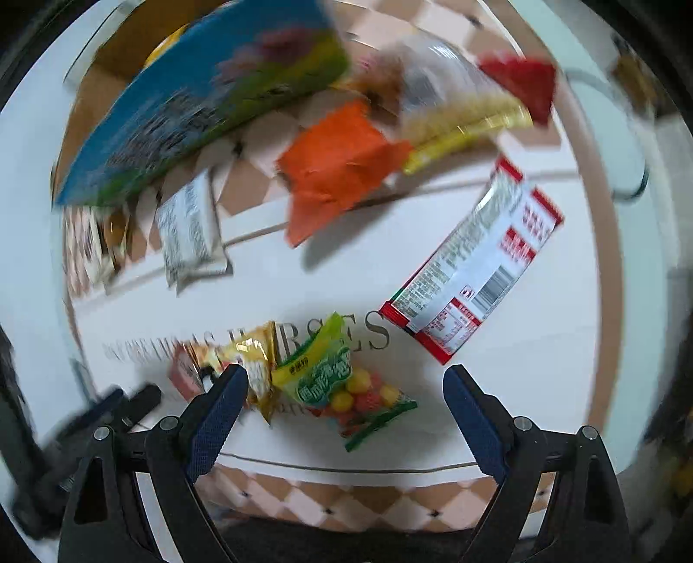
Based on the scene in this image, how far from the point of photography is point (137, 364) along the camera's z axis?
279 mm

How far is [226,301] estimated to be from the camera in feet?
0.700

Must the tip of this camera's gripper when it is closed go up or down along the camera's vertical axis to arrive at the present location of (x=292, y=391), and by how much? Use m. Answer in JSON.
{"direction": "down", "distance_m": 0.032}

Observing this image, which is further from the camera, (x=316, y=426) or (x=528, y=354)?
(x=316, y=426)

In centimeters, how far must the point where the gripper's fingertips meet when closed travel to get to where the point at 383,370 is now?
6.4

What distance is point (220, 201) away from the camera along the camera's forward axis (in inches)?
8.02

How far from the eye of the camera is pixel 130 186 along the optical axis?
21.0 cm

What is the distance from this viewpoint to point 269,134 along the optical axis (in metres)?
0.184

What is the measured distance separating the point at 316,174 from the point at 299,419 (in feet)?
0.630

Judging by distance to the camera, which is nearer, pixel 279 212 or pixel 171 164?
pixel 279 212

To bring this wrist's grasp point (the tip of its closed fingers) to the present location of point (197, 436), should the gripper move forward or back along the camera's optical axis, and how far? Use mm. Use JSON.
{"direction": "back", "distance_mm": 67}

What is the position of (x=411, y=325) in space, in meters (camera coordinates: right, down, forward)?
(0.044, 0.022, 0.175)

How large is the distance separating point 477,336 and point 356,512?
0.231 meters

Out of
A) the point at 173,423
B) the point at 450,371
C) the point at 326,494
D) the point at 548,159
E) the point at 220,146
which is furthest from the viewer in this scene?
the point at 326,494

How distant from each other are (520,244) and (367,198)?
0.358ft

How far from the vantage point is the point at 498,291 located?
0.513 ft

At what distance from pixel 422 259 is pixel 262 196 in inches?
5.08

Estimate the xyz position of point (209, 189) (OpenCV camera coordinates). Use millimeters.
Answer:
(-121, -91, 203)

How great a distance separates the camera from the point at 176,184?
217 millimetres

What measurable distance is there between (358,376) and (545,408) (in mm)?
157

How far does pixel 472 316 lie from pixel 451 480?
15.6cm

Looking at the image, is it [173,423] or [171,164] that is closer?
[173,423]

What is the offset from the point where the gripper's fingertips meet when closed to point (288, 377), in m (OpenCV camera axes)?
(-0.041, 0.023, 0.050)

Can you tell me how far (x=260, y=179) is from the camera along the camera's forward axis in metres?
0.191

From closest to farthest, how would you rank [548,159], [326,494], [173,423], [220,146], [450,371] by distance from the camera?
[173,423] < [450,371] < [548,159] < [220,146] < [326,494]

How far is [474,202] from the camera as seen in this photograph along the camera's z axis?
15.3 cm

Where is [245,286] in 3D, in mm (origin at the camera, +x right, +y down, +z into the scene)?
(-80, -5, 206)
